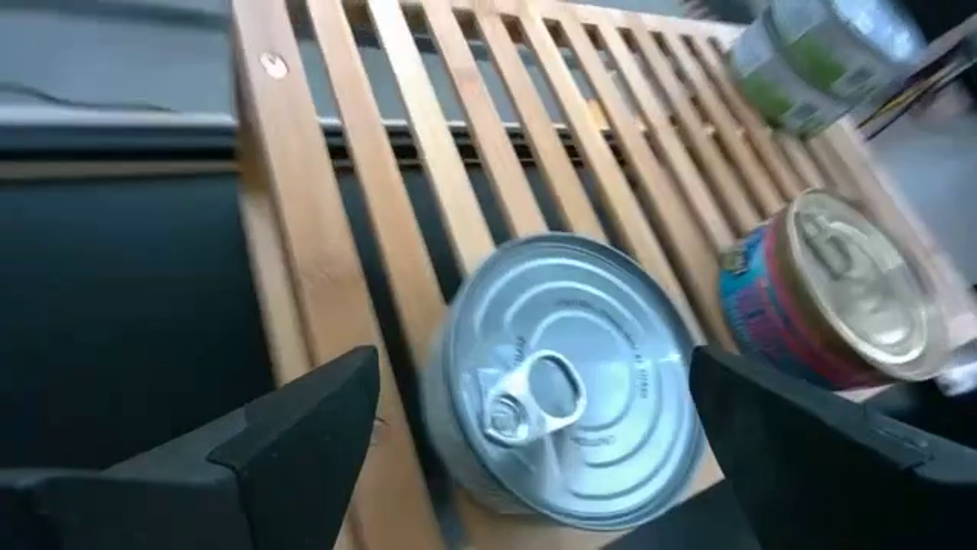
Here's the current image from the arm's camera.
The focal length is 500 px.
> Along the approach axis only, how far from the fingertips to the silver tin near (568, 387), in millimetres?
approx. 23 mm
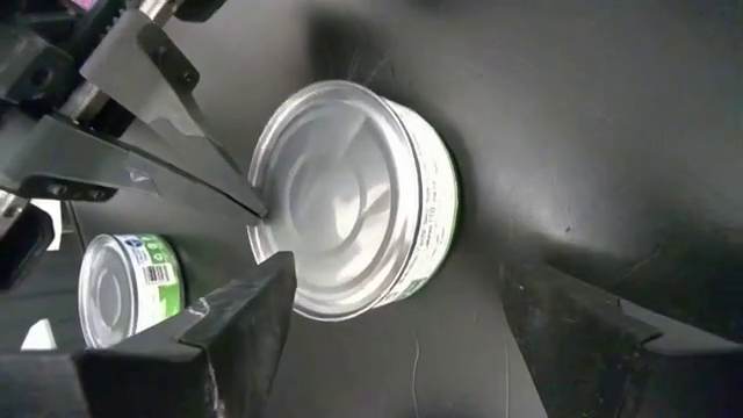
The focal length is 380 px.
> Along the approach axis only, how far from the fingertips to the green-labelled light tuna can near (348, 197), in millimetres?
approx. 34 mm
